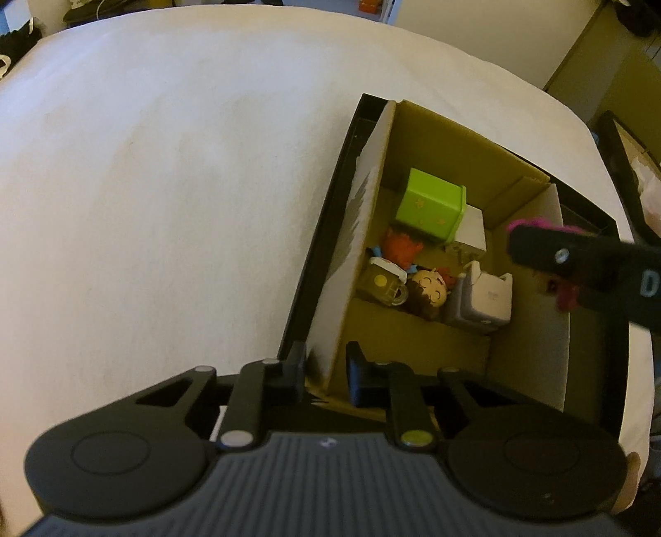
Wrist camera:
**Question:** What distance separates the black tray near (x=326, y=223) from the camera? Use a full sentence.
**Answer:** The estimated depth of the black tray near (x=326, y=223) from the camera is 24.3 centimetres.

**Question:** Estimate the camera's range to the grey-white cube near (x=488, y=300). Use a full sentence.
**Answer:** From the look of it, the grey-white cube near (x=488, y=300) is 20.7 centimetres from the camera.

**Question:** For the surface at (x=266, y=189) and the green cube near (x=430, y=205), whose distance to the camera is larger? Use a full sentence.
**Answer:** Between the surface at (x=266, y=189) and the green cube near (x=430, y=205), the object deeper in the scene is the surface at (x=266, y=189).

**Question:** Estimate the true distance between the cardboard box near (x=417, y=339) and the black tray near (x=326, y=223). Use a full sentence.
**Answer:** Between the cardboard box near (x=417, y=339) and the black tray near (x=326, y=223), the distance is 11.5 centimetres.

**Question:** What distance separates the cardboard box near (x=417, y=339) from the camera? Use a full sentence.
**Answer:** The cardboard box near (x=417, y=339) appears at a camera distance of 22.2 centimetres.

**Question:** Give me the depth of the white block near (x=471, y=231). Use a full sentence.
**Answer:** The camera is separated from the white block near (x=471, y=231) by 24.3 centimetres.

